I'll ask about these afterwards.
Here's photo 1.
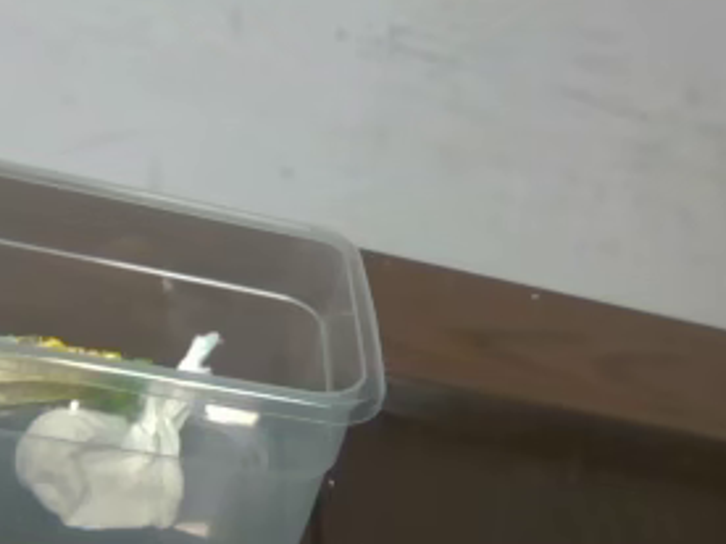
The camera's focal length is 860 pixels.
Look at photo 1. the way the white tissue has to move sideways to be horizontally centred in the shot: right.
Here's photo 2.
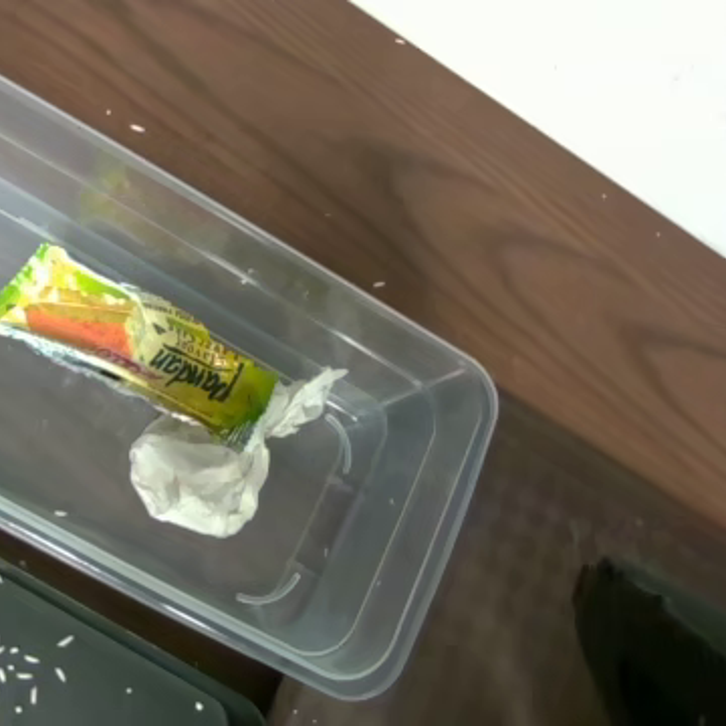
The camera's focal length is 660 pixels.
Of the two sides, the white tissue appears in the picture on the left.
